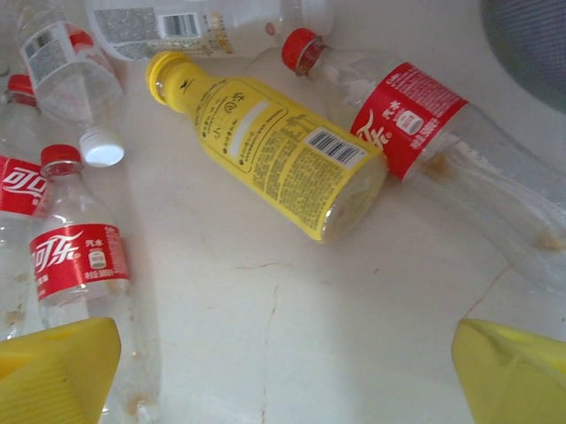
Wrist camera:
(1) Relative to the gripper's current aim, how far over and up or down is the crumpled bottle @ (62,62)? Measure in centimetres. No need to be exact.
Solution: 18 cm left and 6 cm up in the tool frame.
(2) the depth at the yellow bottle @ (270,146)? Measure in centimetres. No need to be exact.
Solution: I'd estimate 21 cm.
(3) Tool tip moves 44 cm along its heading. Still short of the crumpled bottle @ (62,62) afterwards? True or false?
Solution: False.
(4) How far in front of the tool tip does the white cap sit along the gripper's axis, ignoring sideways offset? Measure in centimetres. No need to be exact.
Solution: Still 20 cm.
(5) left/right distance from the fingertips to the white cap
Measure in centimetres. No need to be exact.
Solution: Approximately 15 cm left.
